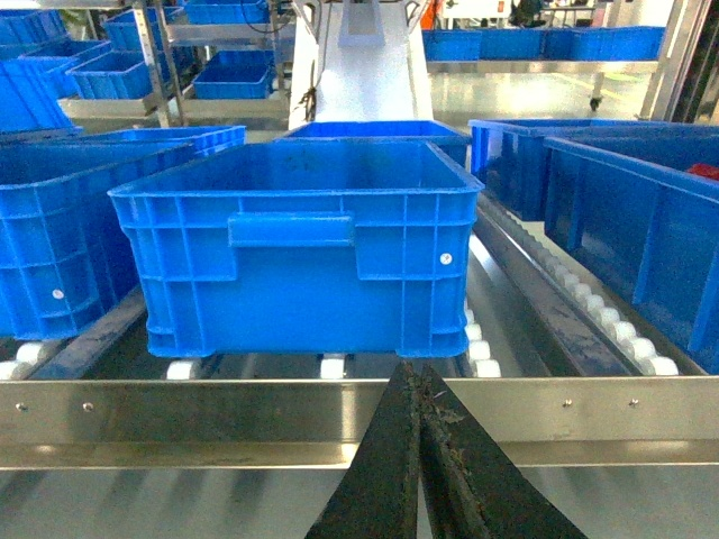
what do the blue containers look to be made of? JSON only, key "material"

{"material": "plastic"}

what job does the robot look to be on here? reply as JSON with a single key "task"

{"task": "handling or picking from blue totes on a roller rack"}

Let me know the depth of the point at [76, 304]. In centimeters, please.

About 47.2 cm.

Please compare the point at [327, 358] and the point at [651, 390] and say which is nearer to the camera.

The point at [651, 390], by the look of it.

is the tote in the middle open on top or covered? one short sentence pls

The middle tote is open on top.

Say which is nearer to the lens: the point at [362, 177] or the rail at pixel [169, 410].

Looks like the rail at pixel [169, 410].

